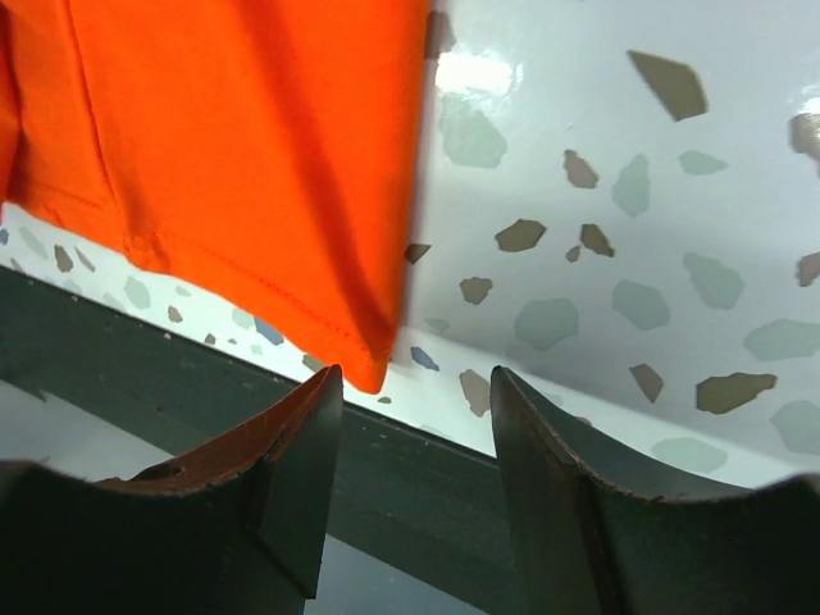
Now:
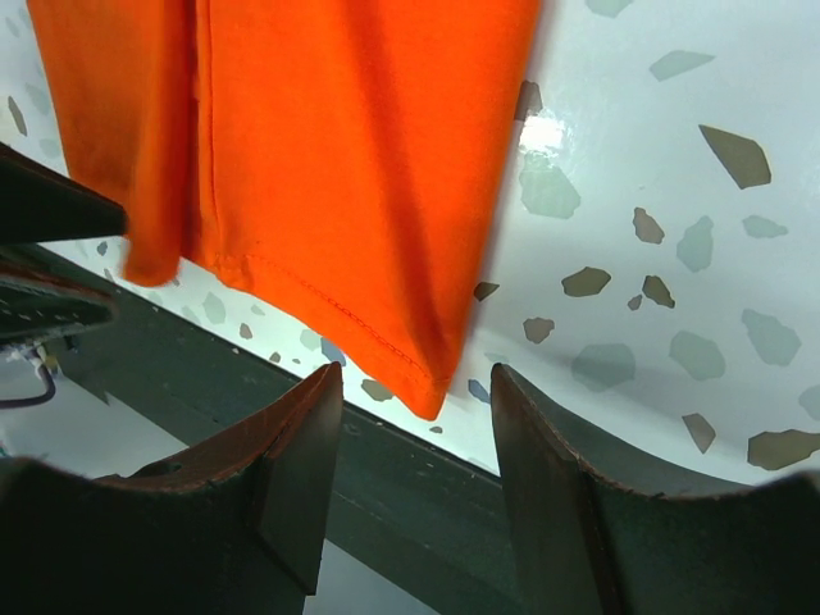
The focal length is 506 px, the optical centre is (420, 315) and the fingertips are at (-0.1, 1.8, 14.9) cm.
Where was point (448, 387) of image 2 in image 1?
[389, 357]
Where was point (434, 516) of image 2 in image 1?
[393, 485]
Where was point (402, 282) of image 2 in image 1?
[326, 251]
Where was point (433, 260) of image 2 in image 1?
[357, 225]
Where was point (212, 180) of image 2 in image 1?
[99, 150]
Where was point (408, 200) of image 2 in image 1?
[320, 160]
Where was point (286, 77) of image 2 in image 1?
[163, 24]
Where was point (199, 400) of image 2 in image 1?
[138, 390]
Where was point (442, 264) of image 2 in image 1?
[367, 229]
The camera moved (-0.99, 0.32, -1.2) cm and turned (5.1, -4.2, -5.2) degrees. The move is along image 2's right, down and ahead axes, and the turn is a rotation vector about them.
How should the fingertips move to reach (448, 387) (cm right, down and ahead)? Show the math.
Same point in image 1: (389, 357)
Lens distortion: small
Without the rotation = (389, 357) rotated by (-5.1, 4.2, 5.2) degrees = (420, 401)
Disparity in x = 420 - 448 = -28 px
Pixels from centre = 420 - 420 = 0 px
Depth = (focal length * move right - pixels from centre * move ahead) / disparity = (506 * (-0.99) - 0 * (-1.2)) / (-28) = (-500.94 - 0) / (-28) = -500.94 / (-28) = 17.9 cm
Right of the camera = (x - centre x) * depth / focal length = (448 - 420) * 17.9 / 506 = 1.0 cm
Down from the camera = (y - centre y) * depth / focal length = (387 - 315) * 17.9 / 506 = 2.5 cm
Offset = (right, down, depth) - fingertips = (1.0, 2.5, 17.9) - (-0.1, 1.8, 14.9) = (1.1, 0.7, 3.0) cm
Between the fingers? no
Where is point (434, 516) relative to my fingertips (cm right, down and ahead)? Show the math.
Same point in image 1: (393, 485)
Lens distortion: small
Without the rotation = (393, 485) rotated by (-5.1, 4.2, 5.2) degrees = (412, 535)
Disparity in x = 412 - 434 = -22 px
Pixels from centre = 412 - 420 = -8 px
Depth = (focal length * move right - pixels from centre * move ahead) / disparity = (506 * (-0.99) - (-8) * (-1.2)) / (-22) = (-500.94 - 9.6) / (-22) = -510.54 / (-22) = 23.2 cm
Right of the camera = (x - centre x) * depth / focal length = (434 - 420) * 23.2 / 506 = 0.6 cm
Down from the camera = (y - centre y) * depth / focal length = (516 - 315) * 23.2 / 506 = 9.2 cm
Offset = (right, down, depth) - fingertips = (0.6, 9.2, 23.2) - (-0.1, 1.8, 14.9) = (0.7, 7.4, 8.3) cm
Between the fingers? no
